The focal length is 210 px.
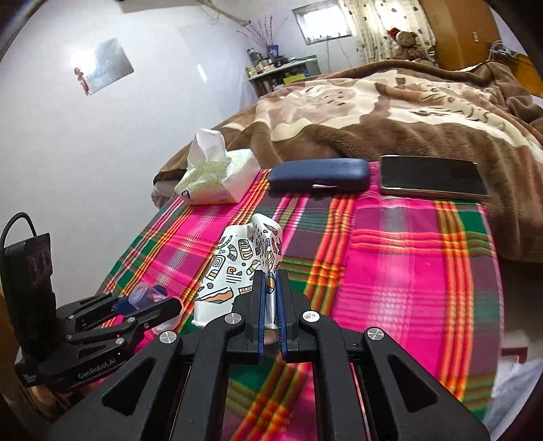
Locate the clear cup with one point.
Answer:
[143,293]

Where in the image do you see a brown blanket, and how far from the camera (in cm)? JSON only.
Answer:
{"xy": [390, 112], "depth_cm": 47.0}

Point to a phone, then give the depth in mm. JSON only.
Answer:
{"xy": [431, 176], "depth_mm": 196}

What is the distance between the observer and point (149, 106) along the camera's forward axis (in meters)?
1.144

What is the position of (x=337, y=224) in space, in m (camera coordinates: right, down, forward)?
(0.078, -0.001, 0.220)

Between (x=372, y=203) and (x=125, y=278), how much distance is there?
0.406 meters

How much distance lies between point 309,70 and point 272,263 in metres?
2.363

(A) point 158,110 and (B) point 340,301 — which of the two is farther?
(A) point 158,110

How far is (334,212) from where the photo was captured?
233 millimetres

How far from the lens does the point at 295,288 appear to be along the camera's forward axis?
0.187 m

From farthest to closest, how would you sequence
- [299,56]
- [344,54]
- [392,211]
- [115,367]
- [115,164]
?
[299,56] → [344,54] → [115,164] → [392,211] → [115,367]

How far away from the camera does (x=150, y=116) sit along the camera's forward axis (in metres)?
1.174

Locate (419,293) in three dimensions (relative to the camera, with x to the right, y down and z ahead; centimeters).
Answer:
(12.4, 5.6, 13.0)

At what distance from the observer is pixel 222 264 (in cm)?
14.4

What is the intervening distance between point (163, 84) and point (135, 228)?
1.096 m

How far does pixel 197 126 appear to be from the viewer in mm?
1529

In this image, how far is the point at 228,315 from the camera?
7.8 centimetres

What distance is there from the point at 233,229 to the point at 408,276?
153 millimetres

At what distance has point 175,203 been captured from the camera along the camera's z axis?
439 mm

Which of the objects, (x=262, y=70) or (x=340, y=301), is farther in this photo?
(x=262, y=70)
